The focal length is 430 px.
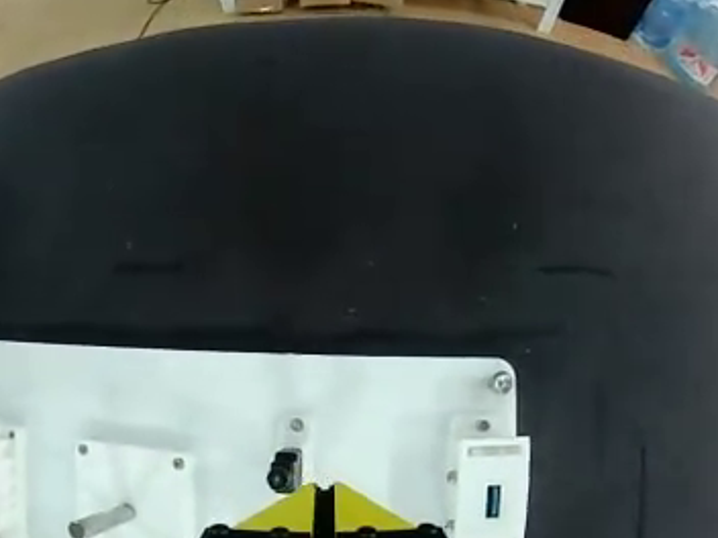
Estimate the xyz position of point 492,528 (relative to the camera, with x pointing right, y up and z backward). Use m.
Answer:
(0.052, -0.097, -0.136)

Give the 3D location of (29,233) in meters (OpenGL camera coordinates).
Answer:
(-0.195, 0.030, -0.204)

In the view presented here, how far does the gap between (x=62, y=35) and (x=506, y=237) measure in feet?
6.165

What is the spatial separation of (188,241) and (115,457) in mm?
109

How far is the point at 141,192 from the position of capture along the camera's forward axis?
0.696 ft

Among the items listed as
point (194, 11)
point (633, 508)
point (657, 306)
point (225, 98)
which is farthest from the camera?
point (194, 11)

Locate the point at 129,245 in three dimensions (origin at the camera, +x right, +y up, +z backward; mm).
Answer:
(-118, 16, -202)

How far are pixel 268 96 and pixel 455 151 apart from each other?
11.0 centimetres

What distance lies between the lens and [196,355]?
0.578 feet

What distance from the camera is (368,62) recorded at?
24.5 centimetres

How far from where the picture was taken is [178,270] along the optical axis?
19.8 cm

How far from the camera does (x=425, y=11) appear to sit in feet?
4.068

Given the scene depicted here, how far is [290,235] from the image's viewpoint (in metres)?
0.205

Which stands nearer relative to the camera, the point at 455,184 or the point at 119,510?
the point at 119,510

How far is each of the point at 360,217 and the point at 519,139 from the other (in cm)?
10.6

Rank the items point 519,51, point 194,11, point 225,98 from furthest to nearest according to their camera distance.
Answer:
point 194,11
point 519,51
point 225,98

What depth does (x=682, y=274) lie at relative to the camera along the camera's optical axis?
20.7 cm

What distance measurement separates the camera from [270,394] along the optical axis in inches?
6.76

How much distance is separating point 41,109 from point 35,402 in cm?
21.1

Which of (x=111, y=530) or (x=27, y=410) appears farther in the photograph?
(x=27, y=410)

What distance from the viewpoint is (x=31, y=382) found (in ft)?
0.553

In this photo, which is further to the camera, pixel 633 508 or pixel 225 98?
pixel 225 98

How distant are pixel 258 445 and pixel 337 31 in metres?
0.250
